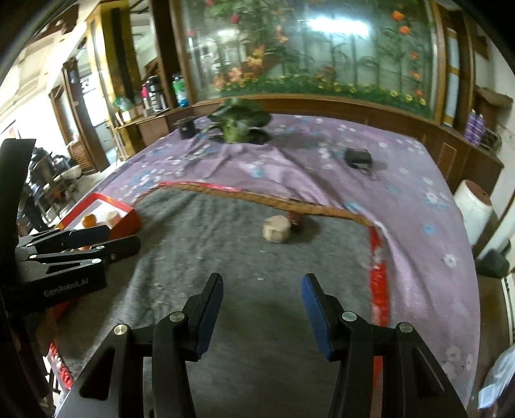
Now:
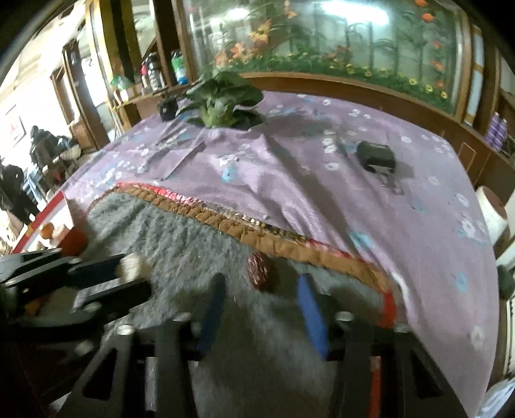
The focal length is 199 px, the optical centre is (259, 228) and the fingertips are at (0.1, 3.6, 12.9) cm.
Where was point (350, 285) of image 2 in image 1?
[347, 223]
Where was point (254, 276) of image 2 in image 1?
[291, 221]
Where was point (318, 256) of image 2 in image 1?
[327, 211]
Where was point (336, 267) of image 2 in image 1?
[338, 214]
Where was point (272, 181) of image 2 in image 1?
[291, 175]
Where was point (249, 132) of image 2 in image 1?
[265, 146]
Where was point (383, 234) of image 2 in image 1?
[366, 203]
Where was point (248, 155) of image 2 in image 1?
[270, 161]
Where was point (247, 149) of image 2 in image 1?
[266, 157]
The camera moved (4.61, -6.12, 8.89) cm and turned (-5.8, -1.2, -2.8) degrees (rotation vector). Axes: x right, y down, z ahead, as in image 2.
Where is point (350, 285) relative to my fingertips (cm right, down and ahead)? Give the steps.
In image 1: (347, 223)
Lens distortion: too large to triangulate
Depth ≈ 12.3 cm
Right of the camera ≈ 6.3 cm
Down from the camera ≈ 3.9 cm
Offset = (right, down, depth) - fingertips = (6.3, 3.9, 12.3) - (0.1, 3.6, 12.9) = (6.2, 0.3, -0.6) cm
Between the fingers? no
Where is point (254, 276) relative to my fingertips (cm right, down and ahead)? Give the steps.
In image 1: (291, 221)
Lens distortion: small
With the camera's turn undone = (291, 221) rotated by (5.8, 1.2, 2.8) degrees = (296, 202)
Disparity in y = 202 - 276 = -74 px
Pixels from centre = 202 - 228 = -26 px
Depth = (focal length · move down - pixels from centre · move ahead) / disparity = (199 · (-6.12) - (-26) · 8.89) / (-74) = (-1217.88 - (-231.14)) / (-74) = -986.74 / (-74) = 13.3 cm
Right of the camera = (x - centre x) · depth / focal length = (254 - 259) · 13.3 / 199 = -0.3 cm
Down from the camera = (y - centre y) · depth / focal length = (276 - 228) · 13.3 / 199 = 3.2 cm
Offset = (right, down, depth) - fingertips = (-0.3, 3.2, 13.3) - (0.1, 3.6, 12.9) = (-0.4, -0.4, 0.4) cm
Between the fingers? maybe
